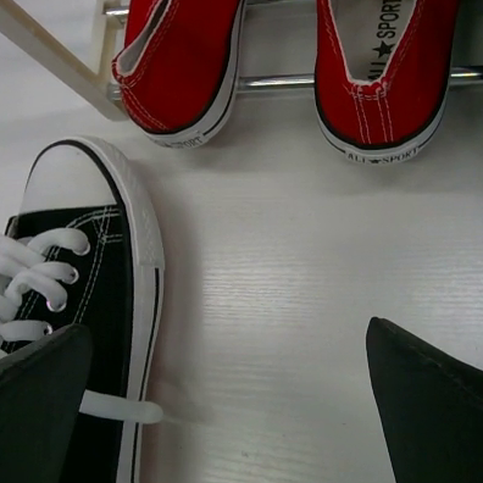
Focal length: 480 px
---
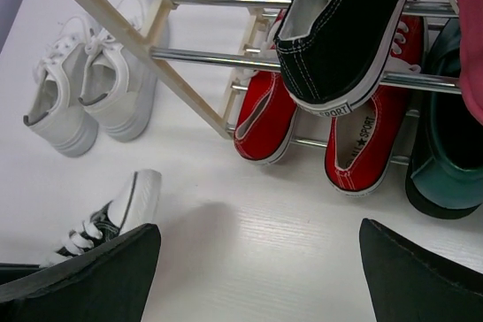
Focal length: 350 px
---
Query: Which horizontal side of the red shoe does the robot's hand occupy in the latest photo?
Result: left
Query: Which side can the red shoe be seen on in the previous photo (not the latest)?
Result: right
